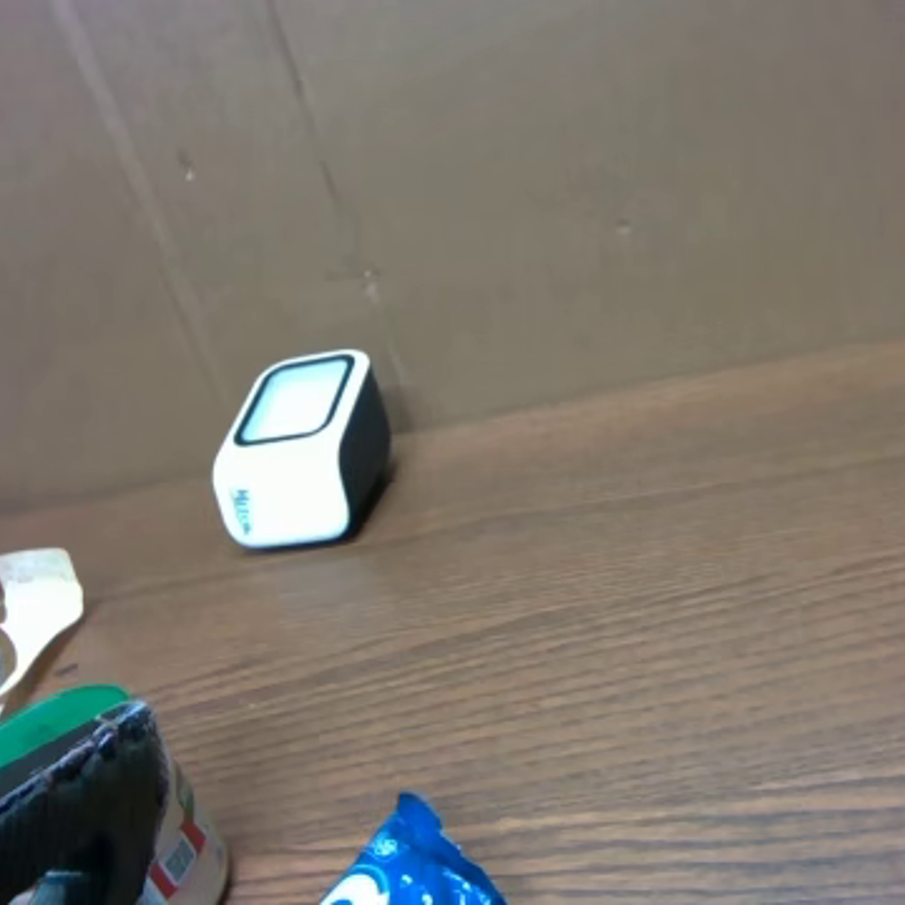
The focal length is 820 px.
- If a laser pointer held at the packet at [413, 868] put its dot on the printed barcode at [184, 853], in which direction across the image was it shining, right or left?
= left
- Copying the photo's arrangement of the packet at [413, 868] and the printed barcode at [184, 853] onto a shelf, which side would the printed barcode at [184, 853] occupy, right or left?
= left
